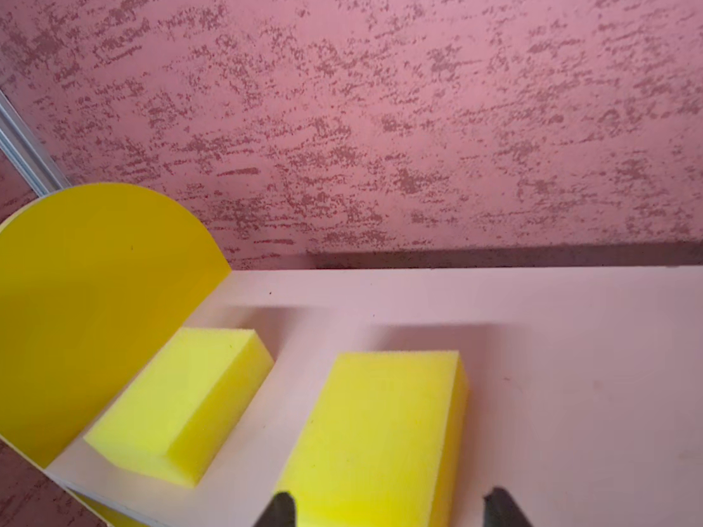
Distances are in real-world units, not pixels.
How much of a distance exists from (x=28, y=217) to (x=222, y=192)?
23.3 centimetres

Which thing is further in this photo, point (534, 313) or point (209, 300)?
point (209, 300)

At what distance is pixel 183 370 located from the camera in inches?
10.68

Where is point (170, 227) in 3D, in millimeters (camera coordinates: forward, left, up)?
(375, 152, 29)

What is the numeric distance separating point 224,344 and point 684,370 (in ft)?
0.82

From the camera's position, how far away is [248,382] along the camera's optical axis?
272mm

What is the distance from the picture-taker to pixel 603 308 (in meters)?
0.23

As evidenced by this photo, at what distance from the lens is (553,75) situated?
0.28 metres

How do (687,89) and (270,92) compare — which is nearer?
(687,89)

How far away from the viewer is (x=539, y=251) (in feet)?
1.21

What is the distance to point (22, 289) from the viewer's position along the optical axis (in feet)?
0.95

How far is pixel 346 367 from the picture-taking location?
22.7cm

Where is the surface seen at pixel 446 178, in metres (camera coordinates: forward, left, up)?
(0.366, -0.083, 0.069)

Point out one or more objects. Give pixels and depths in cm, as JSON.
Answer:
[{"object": "yellow sponge", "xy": [375, 429], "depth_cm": 19.1}]

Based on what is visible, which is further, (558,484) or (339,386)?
(339,386)

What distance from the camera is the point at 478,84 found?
0.31 m

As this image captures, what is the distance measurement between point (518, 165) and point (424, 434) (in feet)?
0.76

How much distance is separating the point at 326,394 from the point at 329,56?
255 mm
